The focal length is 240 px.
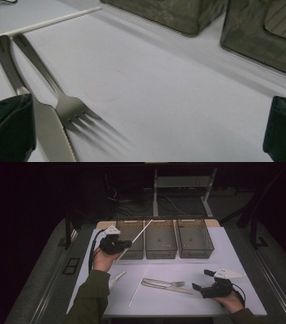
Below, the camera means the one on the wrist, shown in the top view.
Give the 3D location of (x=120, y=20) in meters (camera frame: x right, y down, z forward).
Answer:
(-0.027, -0.070, 0.284)

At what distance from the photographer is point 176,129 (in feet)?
0.574

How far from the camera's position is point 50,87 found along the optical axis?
210mm

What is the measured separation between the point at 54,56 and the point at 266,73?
198 millimetres

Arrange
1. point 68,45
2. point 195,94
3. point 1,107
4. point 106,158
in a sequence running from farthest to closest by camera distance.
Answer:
1. point 68,45
2. point 195,94
3. point 106,158
4. point 1,107

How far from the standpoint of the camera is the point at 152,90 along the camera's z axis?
203mm

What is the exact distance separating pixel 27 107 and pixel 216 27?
9.04 inches

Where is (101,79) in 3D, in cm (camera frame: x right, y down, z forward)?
(-3.7, -0.1, 21.4)

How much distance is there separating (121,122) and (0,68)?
144mm

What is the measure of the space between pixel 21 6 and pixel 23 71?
147 mm

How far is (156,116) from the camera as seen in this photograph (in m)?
0.184

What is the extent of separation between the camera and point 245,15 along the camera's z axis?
205mm

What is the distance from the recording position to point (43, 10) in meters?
0.314

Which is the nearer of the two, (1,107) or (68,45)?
(1,107)

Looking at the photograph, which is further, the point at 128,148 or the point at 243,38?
the point at 243,38

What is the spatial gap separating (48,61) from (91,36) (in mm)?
55

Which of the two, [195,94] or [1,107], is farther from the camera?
[195,94]

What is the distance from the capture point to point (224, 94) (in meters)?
0.196

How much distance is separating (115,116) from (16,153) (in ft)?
0.389

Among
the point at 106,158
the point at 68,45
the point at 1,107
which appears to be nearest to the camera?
the point at 1,107

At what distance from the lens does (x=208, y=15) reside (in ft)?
0.829

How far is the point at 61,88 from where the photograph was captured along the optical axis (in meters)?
0.208

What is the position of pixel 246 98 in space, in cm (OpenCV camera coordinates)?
(7.9, 1.4, 19.1)
